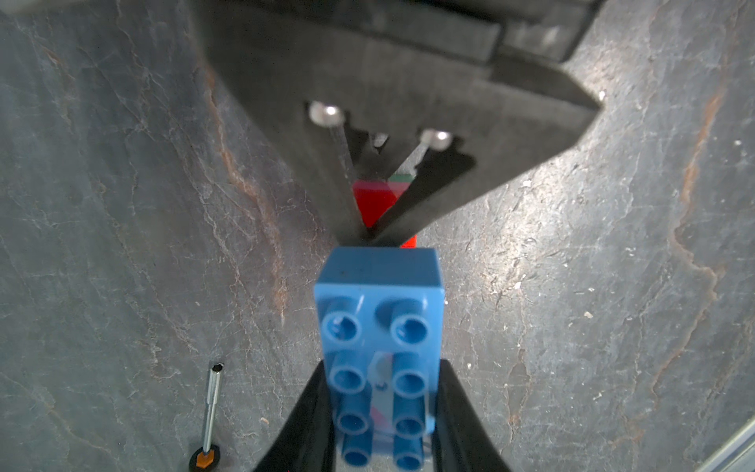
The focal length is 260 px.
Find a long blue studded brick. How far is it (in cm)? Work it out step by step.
Pixel: (378, 287)
Edge pixels: (324, 357), (439, 359)
Span in pixels = √((439 - 324)² + (359 - 357)²) = 115 px
True span ≈ 3.0 cm
Distance = focal length × true span / span in pixels = 260 × 3.0 / 115 = 6.8 cm
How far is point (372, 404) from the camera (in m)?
0.07
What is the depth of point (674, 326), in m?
0.18
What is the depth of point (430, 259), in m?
0.07
